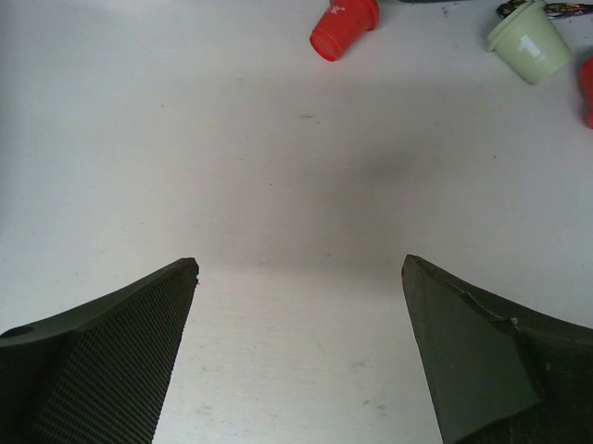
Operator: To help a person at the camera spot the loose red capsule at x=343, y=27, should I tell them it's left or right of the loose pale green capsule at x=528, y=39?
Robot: left
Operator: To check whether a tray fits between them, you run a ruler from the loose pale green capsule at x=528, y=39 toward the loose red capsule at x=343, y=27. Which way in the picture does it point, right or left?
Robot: left
